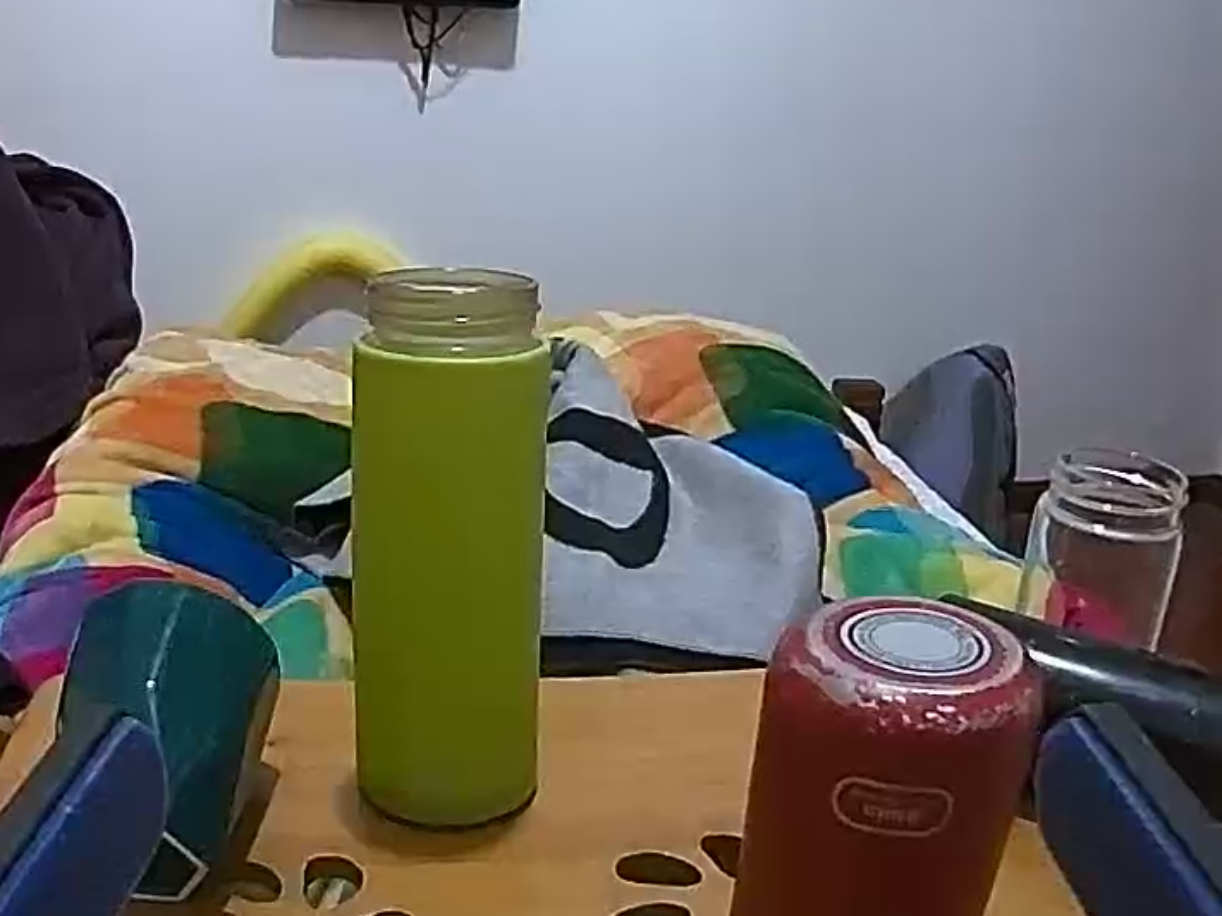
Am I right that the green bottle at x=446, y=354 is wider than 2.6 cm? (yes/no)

yes

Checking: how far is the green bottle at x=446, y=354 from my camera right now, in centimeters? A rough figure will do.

approximately 31 cm

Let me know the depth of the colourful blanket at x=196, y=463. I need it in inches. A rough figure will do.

approximately 33 in

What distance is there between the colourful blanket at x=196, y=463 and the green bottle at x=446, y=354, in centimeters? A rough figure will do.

approximately 60 cm

